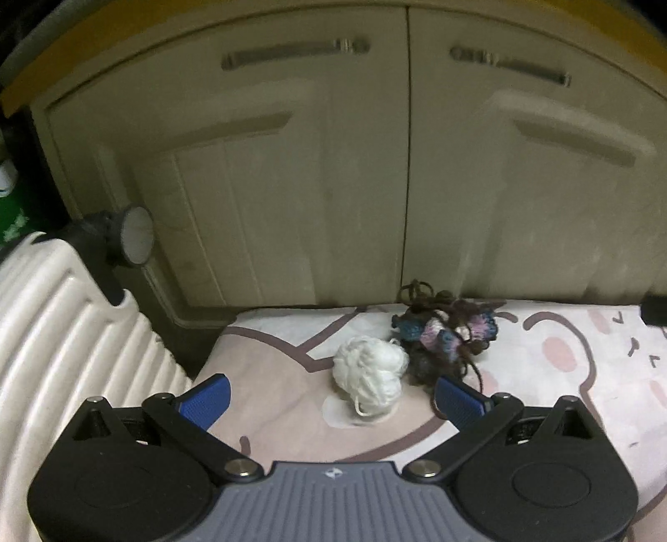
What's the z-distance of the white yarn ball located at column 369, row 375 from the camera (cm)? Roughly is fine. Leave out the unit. 23
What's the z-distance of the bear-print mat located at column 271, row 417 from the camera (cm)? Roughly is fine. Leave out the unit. 26
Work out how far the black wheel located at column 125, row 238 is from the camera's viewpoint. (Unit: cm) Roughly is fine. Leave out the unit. 19
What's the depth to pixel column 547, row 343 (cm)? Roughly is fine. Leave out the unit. 28
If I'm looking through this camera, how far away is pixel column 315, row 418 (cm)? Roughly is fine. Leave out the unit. 25
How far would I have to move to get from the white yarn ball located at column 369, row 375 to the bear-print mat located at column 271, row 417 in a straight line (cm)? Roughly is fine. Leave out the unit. 9
